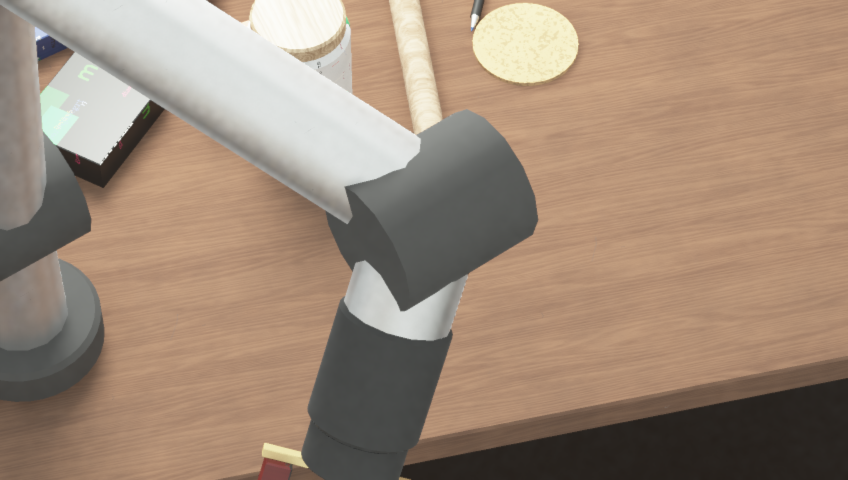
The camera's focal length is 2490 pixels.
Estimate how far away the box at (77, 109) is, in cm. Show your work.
Physical size ≈ 8.6 cm
Opposite edges: (47, 86), (131, 151)
Size in pixels = √((131 − 47)² + (151 − 86)²) = 106 px
Distance = focal length × physical size ÷ size in pixels = 2490 × 8.6 ÷ 106 = 202.0 cm
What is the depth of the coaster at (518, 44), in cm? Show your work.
Physical size ≈ 8.5 cm
Opposite edges: (473, 44), (577, 44)
Size in pixels = 577 − 473 = 104 px
Distance = focal length × physical size ÷ size in pixels = 2490 × 8.5 ÷ 104 = 203.5 cm
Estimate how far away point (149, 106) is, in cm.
196.6
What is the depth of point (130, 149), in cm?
196.5
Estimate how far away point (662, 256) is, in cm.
191.1
